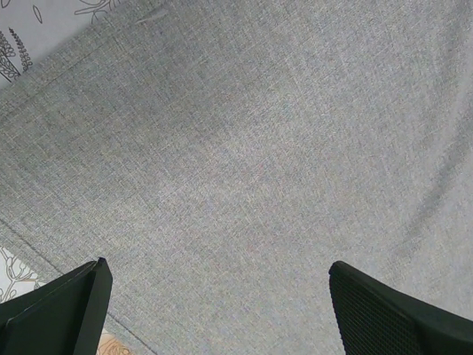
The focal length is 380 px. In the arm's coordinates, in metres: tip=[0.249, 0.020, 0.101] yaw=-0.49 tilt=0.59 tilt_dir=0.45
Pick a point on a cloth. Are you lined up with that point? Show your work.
Cloth: at (256, 141)
Going straight down, the gripper lands at: (162, 192)
Gap right in the image ≈ 0.060 m
Gap up in the image ≈ 0.026 m
Image right, in the arm's axes = (cos(yaw), sin(yaw)) = (cos(-0.49), sin(-0.49)) = (0.882, -0.471)
Image up, in the arm's axes = (-sin(yaw), cos(yaw)) = (0.471, 0.882)
Move = gap right × image right + gap up × image up = 0.060 × (0.882, -0.471) + 0.026 × (0.471, 0.882) = (0.065, -0.005) m
New position = tip + move = (0.249, 0.020) + (0.065, -0.005) = (0.314, 0.015) m
Length of the move = √(0.065² + (-0.005)²) = 0.065 m
Lined up (within 0.02 m)? 0.065 ≥ 0.02, so no
